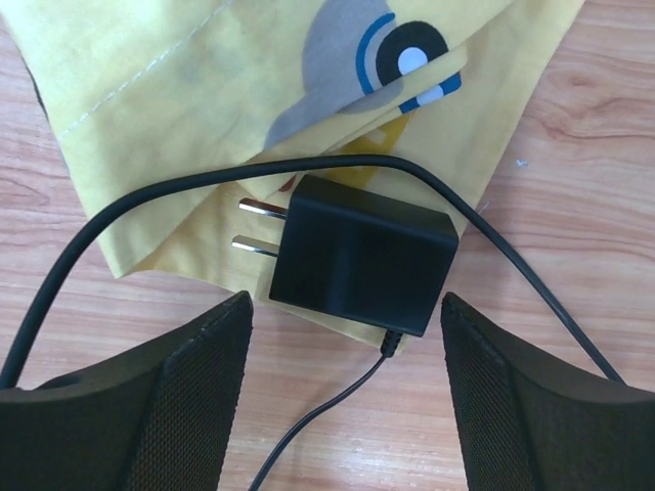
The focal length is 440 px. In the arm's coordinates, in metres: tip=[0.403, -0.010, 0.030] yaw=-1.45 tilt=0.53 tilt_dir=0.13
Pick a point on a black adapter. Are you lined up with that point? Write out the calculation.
Black adapter: pixel (363, 268)
Spot straight below the gripper: (345, 300)
Error right in the picture ~ 0.007 m
Error up in the picture ~ 0.018 m
Picture right, in the arm's axes = (cos(yaw), sin(yaw)) = (cos(-1.45), sin(-1.45)) = (0.121, -0.993)
Picture up, in the arm's axes = (-sin(yaw), cos(yaw)) = (0.993, 0.121)
Move = error right * picture right + error up * picture up = 0.007 * (0.121, -0.993) + 0.018 * (0.993, 0.121) = (0.019, -0.005) m
Target = tip + move = (0.403, -0.010) + (0.019, -0.005) = (0.422, -0.015) m
Length of the move = sqrt(0.019**2 + (-0.005)**2) = 0.01965 m
Lined up (within 0.02 m)? 0.01965 < 0.02, so yes
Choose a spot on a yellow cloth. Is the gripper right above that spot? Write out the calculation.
Yellow cloth: pixel (242, 92)
Spot straight below the gripper: (345, 300)
Error right in the picture ~ -0.021 m
Error up in the picture ~ 0.067 m
Picture right, in the arm's axes = (cos(yaw), sin(yaw)) = (cos(-1.45), sin(-1.45)) = (0.121, -0.993)
Picture up, in the arm's axes = (-sin(yaw), cos(yaw)) = (0.993, 0.121)
Move = error right * picture right + error up * picture up = -0.021 * (0.121, -0.993) + 0.067 * (0.993, 0.121) = (0.064, 0.029) m
Target = tip + move = (0.403, -0.010) + (0.064, 0.029) = (0.467, 0.019) m
Length of the move = sqrt(0.064**2 + 0.029**2) = 0.070 m
Lined up (within 0.02 m)? 0.070 >= 0.02, so no
